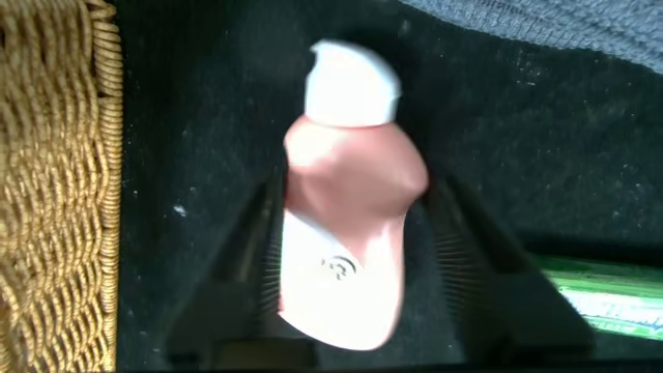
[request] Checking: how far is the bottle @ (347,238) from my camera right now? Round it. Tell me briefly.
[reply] Maybe 0.11 meters.
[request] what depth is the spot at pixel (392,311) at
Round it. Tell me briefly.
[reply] About 0.12 meters from the camera.
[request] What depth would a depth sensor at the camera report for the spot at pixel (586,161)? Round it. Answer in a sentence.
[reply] It's roughly 0.12 meters from the lens.
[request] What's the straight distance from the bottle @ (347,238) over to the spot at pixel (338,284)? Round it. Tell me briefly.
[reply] Estimated: 0.02 meters.
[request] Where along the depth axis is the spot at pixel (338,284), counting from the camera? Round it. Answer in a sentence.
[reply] Its depth is about 0.12 meters.
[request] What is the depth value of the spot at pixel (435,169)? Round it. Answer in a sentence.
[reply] It's about 0.13 meters away.
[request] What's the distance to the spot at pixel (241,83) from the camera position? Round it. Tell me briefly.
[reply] Approximately 0.12 meters.
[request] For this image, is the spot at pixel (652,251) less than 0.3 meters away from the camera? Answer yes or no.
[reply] Yes
